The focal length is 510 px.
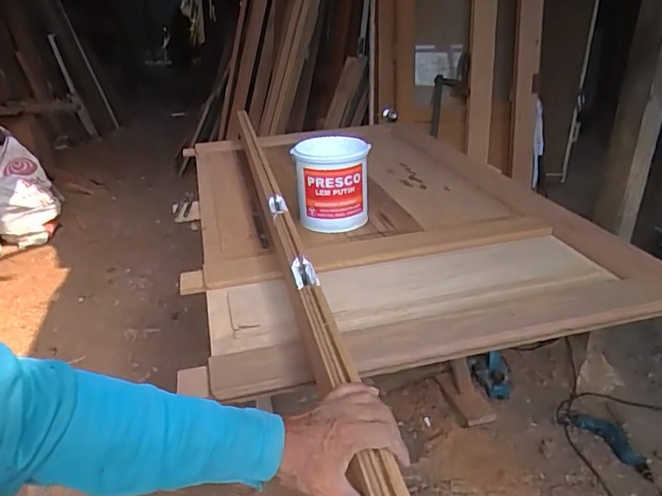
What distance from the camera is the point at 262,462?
0.473 meters

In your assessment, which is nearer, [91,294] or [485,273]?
[485,273]

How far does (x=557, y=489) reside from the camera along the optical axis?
1.540 meters

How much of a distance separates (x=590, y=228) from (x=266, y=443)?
1028mm

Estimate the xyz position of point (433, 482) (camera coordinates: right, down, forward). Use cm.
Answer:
(31.4, 71.7, 155.3)

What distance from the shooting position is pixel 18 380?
1.188 feet

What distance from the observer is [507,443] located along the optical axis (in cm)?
168.4

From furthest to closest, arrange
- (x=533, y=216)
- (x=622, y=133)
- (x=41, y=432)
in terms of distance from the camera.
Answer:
1. (x=622, y=133)
2. (x=533, y=216)
3. (x=41, y=432)

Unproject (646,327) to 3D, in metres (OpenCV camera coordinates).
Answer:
(1.413, 0.358, 2.295)

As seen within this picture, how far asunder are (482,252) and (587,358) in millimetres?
1256

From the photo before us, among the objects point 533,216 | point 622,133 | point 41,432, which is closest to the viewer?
point 41,432

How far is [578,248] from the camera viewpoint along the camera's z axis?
3.813 ft

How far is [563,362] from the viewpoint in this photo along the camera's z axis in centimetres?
204.4

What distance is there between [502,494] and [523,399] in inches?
17.16

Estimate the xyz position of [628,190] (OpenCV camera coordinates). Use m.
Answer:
(1.019, -0.199, 1.751)

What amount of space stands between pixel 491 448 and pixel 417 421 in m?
0.252

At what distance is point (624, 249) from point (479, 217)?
0.321 meters

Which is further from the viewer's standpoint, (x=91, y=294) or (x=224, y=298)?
(x=91, y=294)

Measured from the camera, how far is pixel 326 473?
484 mm

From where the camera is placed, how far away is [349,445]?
49.2cm

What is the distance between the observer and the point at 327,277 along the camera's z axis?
40.91 inches

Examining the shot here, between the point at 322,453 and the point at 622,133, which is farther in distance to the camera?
the point at 622,133

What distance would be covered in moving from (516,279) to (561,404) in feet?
3.563
